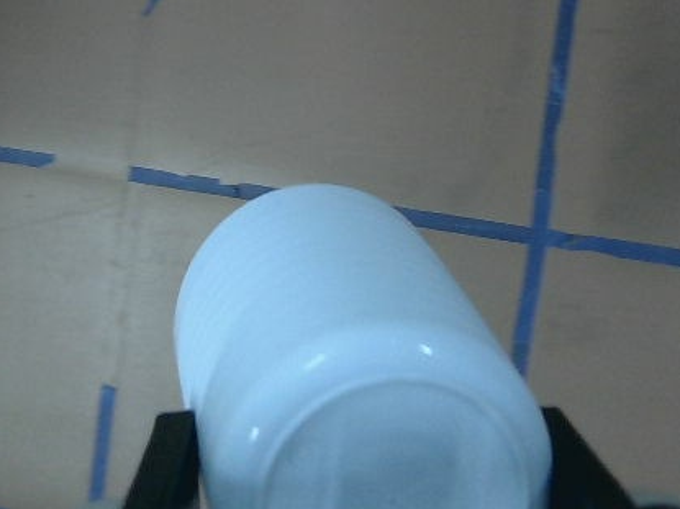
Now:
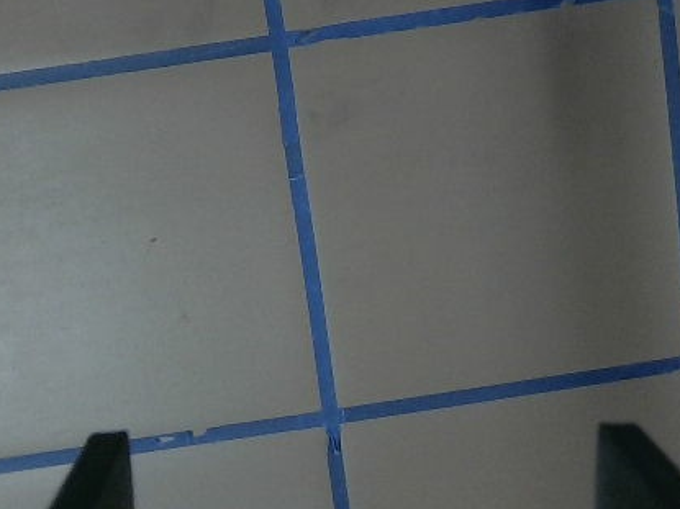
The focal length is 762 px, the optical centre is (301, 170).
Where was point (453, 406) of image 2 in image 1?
out of view
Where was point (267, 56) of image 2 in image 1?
[523, 248]
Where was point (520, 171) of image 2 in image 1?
out of view
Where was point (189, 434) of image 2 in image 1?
out of view
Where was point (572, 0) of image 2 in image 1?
out of view
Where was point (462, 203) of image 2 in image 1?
out of view
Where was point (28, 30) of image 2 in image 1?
[294, 152]
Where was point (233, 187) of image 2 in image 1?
hidden
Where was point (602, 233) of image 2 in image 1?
out of view
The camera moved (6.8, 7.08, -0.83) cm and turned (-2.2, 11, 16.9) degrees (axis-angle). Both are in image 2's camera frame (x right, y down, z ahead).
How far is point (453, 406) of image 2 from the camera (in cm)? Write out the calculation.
In image 1: out of view, so can't triangulate
Depth ≈ 48.8 cm
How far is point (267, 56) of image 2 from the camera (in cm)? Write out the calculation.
In image 1: (523, 248)
Lens distortion: small
Without the rotation = (523, 248) rotated by (2.2, -11, -16.9) degrees = (381, 172)
Disparity in y = 172 - 56 = 116 px
Pixels from centre = 172 - 170 = 2 px
Depth = (focal length * move down - pixels from centre * move ahead) / disparity = (762 * 7.08 - 2 * (-0.83)) / 116 = (5394.96 - (-1.66)) / 116 = 5396.62 / 116 = 46.5 cm
